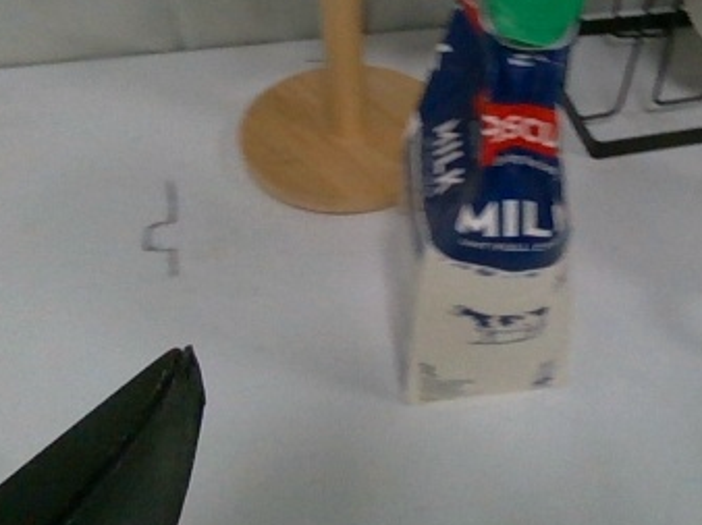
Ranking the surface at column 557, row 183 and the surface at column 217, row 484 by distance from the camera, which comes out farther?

the surface at column 217, row 484

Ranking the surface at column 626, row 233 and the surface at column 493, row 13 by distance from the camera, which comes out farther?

the surface at column 626, row 233

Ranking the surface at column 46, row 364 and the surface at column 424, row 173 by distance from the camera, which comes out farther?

the surface at column 46, row 364

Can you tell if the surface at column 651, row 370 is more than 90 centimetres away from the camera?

no

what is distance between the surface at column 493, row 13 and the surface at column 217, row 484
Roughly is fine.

23 centimetres or so.

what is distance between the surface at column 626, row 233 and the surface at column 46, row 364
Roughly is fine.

Around 30 centimetres, point to point.

